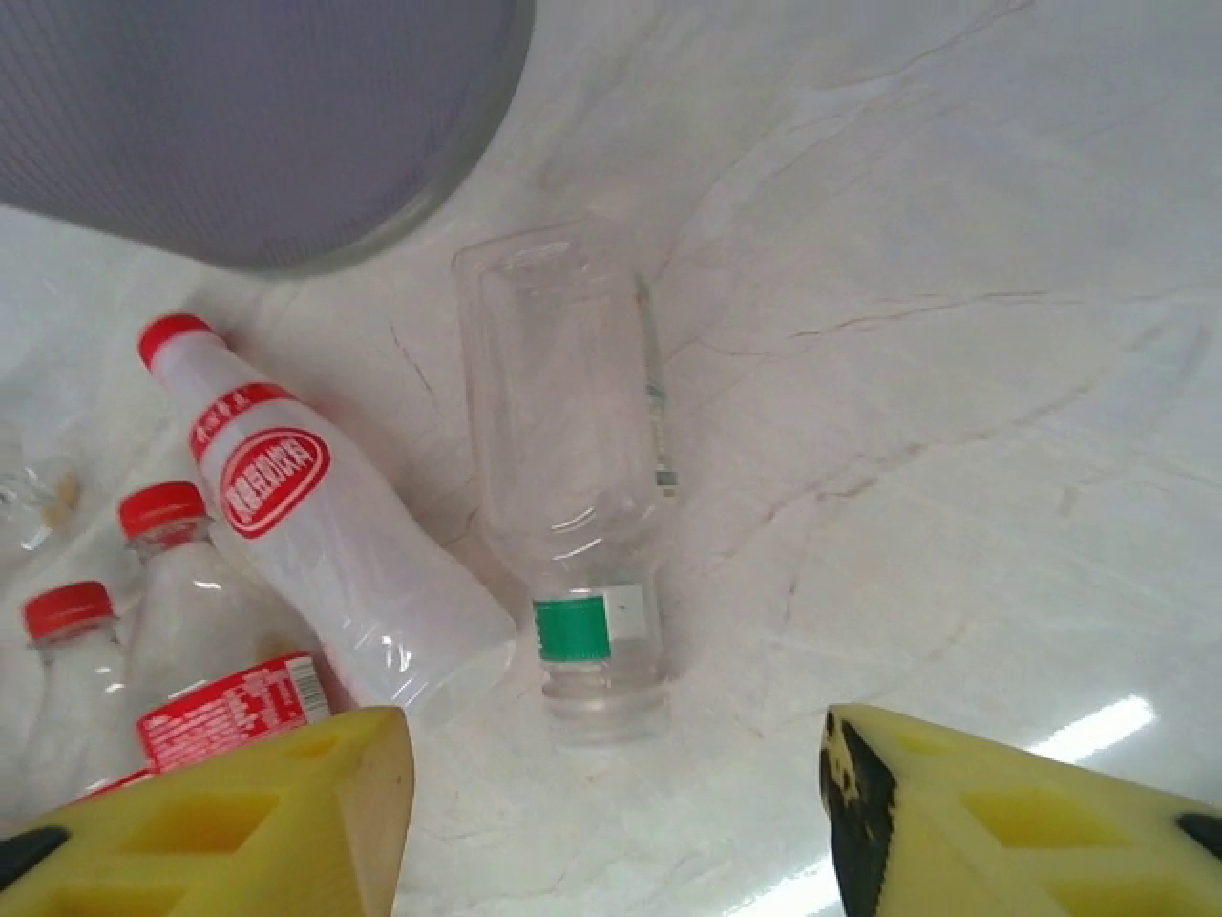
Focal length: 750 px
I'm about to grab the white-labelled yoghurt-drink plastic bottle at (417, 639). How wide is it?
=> That'd be about 5.2 centimetres.
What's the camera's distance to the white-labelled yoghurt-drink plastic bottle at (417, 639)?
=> It's 23.7 centimetres away.
